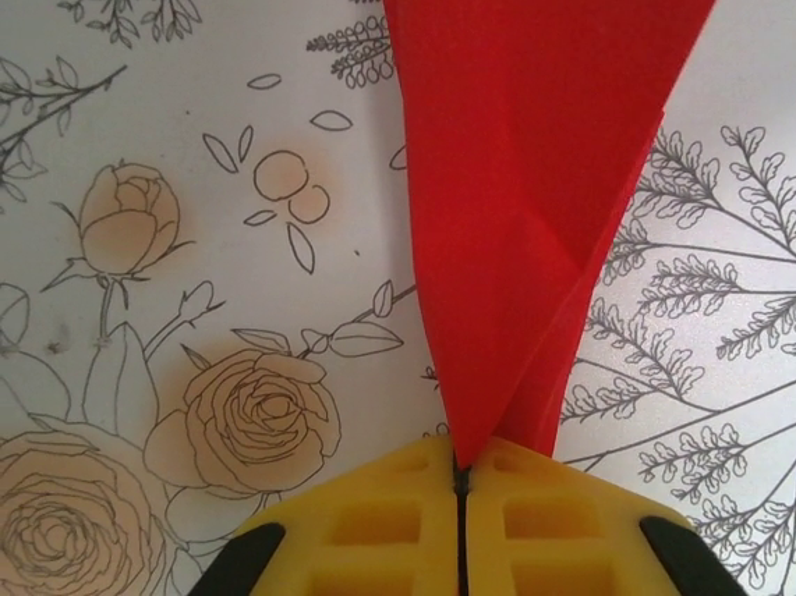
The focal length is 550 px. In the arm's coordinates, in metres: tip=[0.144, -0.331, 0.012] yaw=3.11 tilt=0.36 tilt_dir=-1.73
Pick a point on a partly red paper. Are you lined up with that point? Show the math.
Partly red paper: pixel (544, 39)
Spot straight below the gripper: (461, 458)
Offset right in the picture ≈ 0.013 m
Offset up in the picture ≈ 0.068 m
Picture right, in the arm's axes = (cos(yaw), sin(yaw)) = (cos(3.11), sin(3.11)) = (-1.000, 0.032)
Picture up, in the arm's axes = (-sin(yaw), cos(yaw)) = (-0.032, -1.000)
Move = offset right · picture right + offset up · picture up = 0.013 · (-1.000, 0.032) + 0.068 · (-0.032, -1.000) = (-0.015, -0.068) m
New position = tip + move = (0.144, -0.331) + (-0.015, -0.068) = (0.129, -0.399) m
Length of the move = √((-0.015)² + (-0.068)²) = 0.070 m
Lined up (within 0.02 m)? 0.070 ≥ 0.02, so no
